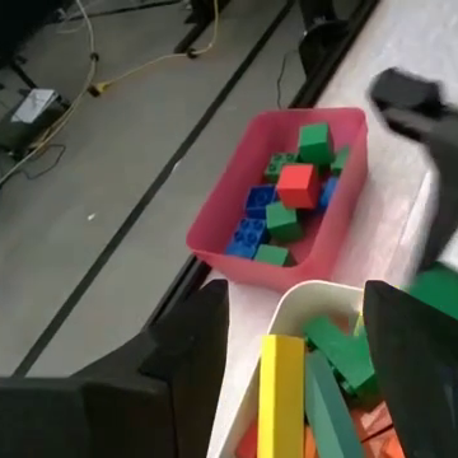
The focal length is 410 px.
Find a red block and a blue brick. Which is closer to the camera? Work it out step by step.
Red block: pixel (299, 183), depth ≈ 37.7 cm
Blue brick: pixel (262, 196), depth ≈ 43.7 cm
Compare the depths: 37.7 < 43.7
Answer: red block
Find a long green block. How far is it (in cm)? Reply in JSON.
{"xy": [330, 421], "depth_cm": 23.0}
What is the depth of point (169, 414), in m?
0.06
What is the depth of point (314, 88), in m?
0.54
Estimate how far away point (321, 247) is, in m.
0.34
